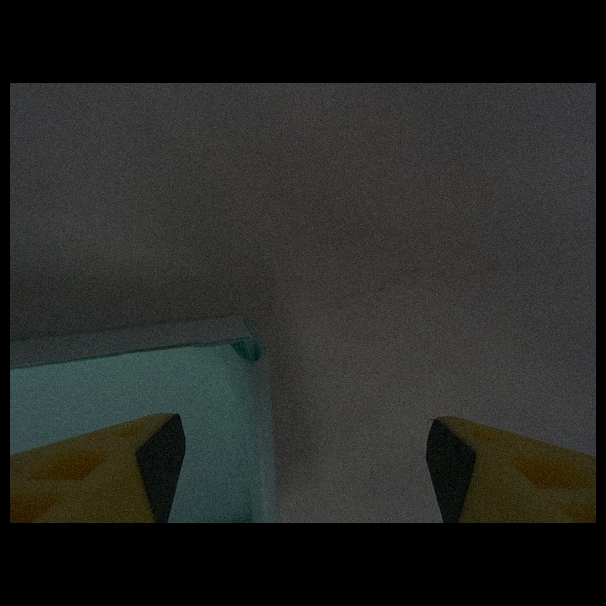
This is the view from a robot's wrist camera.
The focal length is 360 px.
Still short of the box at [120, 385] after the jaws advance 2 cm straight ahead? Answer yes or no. Yes.
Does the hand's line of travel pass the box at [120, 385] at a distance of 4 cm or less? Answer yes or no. No.
